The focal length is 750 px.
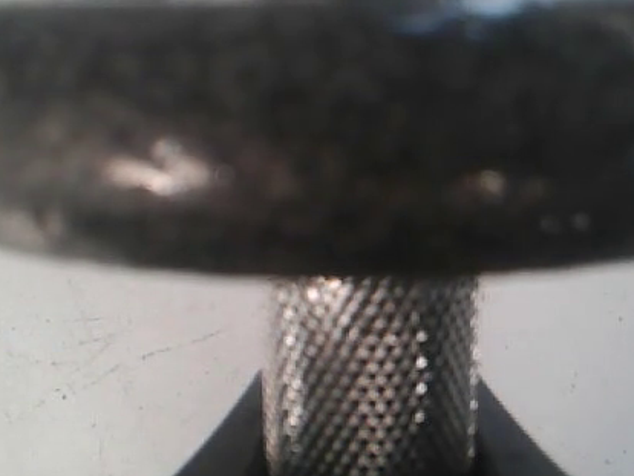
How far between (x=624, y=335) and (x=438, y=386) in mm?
115

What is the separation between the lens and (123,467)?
0.167 meters

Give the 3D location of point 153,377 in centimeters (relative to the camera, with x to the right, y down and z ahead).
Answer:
(-3.6, 3.0, 16.9)

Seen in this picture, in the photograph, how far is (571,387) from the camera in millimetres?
178

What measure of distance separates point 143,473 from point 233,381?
2.7cm

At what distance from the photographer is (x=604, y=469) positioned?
17.7 cm

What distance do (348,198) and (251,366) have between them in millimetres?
107

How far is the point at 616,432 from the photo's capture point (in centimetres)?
17.8

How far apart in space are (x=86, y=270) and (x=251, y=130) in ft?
0.360

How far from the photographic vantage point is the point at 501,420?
0.095 m

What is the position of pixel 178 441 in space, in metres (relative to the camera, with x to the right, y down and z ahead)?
(-0.030, 0.044, 0.168)

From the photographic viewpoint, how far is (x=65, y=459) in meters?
0.166

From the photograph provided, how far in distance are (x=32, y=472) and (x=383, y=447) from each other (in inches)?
4.35

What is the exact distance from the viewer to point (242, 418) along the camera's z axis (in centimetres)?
9.7

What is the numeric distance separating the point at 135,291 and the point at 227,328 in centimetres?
2.2

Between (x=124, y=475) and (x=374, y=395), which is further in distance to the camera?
(x=124, y=475)

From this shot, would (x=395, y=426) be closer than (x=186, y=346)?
Yes

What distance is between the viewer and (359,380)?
0.081 m

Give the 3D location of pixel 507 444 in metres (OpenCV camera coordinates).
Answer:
(0.022, 0.024, 0.088)

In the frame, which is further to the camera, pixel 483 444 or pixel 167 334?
pixel 167 334

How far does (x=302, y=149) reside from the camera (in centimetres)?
6.9
